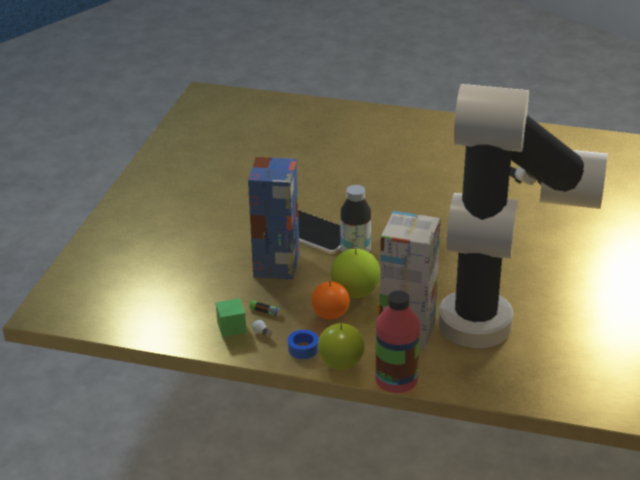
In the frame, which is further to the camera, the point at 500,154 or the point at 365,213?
the point at 365,213

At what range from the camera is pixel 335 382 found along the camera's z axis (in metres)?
1.849

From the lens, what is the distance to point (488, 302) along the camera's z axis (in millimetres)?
1888

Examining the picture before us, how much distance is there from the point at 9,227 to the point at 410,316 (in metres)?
1.828

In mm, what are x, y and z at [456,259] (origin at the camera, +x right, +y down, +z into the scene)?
(229, 33, 2102)

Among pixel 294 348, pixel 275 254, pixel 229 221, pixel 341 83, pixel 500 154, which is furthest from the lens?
pixel 341 83

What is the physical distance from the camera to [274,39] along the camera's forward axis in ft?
13.953

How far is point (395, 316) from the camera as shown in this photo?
5.799 ft

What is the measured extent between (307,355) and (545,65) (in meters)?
2.420

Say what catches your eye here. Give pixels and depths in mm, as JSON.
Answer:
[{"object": "cube", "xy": [231, 317], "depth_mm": 1923}, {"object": "box", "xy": [274, 217], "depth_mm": 1994}]

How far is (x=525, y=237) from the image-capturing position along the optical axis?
2.153 metres

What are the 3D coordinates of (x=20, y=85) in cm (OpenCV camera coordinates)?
(-95.6, -49.3, 399.7)

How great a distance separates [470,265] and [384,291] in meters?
0.133

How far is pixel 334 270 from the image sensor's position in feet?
6.528

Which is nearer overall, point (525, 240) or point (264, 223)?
point (264, 223)

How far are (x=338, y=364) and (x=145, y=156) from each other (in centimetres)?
74.3

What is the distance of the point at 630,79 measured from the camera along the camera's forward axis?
13.060 ft

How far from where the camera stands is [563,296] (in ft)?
6.609
